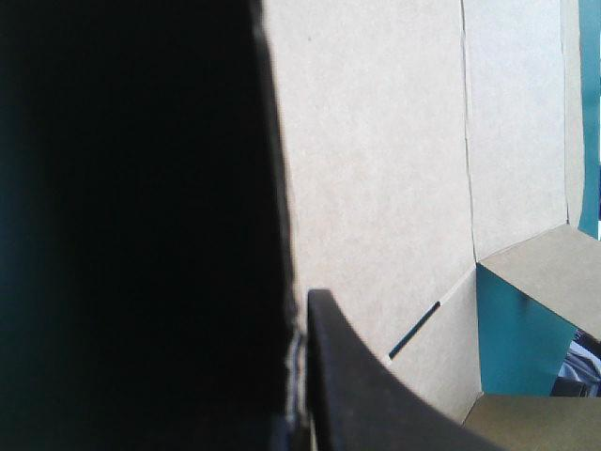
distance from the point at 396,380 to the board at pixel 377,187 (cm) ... 14.5
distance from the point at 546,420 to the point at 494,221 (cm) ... 13.4
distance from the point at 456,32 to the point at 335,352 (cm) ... 24.0
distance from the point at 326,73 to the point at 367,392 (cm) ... 13.6
